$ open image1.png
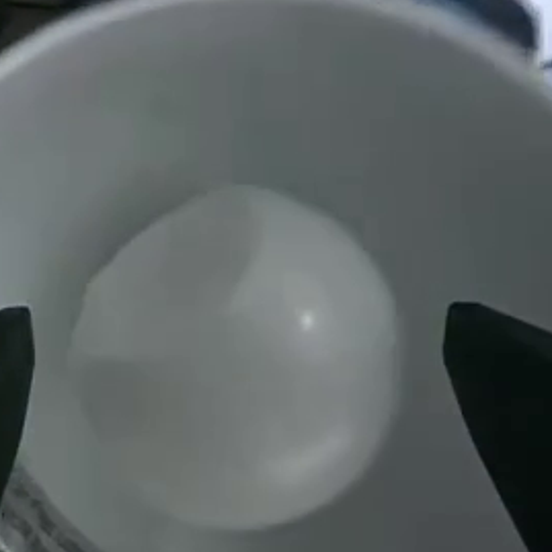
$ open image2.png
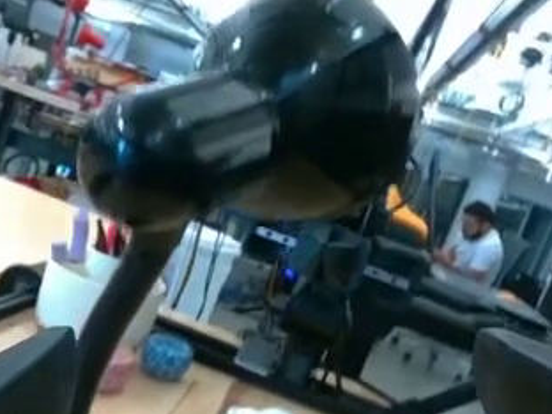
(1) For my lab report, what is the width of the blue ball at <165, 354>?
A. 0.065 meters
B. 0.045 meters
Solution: A. 0.065 meters
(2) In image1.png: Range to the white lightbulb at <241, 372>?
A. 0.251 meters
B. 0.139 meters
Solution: B. 0.139 meters
